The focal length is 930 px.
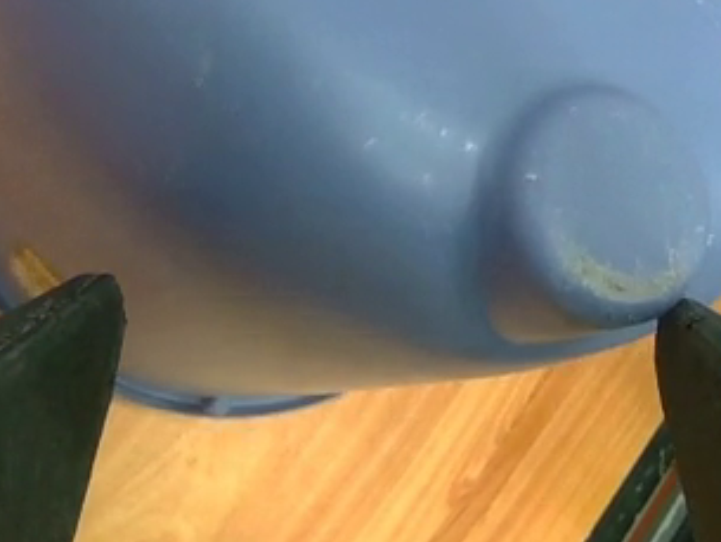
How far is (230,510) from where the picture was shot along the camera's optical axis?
1.329 ft

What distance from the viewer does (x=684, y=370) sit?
132 mm

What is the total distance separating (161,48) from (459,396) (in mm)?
341

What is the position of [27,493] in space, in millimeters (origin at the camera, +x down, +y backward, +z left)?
(27, -116, 41)

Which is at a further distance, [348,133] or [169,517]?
[169,517]

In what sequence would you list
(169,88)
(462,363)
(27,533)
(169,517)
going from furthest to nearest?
(169,517) > (462,363) > (169,88) > (27,533)

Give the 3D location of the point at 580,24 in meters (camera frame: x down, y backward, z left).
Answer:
(-0.040, -0.146, -0.036)

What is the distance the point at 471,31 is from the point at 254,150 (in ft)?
0.123

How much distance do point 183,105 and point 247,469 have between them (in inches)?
11.51

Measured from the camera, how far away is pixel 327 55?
0.432 ft

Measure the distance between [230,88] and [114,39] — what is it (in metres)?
0.020

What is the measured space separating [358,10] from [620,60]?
46mm

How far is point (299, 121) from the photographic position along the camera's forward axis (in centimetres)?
13.3

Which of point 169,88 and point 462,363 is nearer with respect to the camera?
point 169,88

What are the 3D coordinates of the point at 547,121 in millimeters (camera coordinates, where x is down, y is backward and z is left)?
(-22, -136, -28)

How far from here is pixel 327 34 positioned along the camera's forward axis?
132 mm

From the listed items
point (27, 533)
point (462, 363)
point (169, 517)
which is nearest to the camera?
point (27, 533)

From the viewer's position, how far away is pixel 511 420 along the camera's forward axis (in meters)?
0.467

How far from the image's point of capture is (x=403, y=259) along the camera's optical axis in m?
0.141

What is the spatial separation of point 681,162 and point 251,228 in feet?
0.222

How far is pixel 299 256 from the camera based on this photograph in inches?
5.76

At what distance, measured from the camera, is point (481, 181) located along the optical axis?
137 millimetres

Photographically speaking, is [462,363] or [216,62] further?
[462,363]
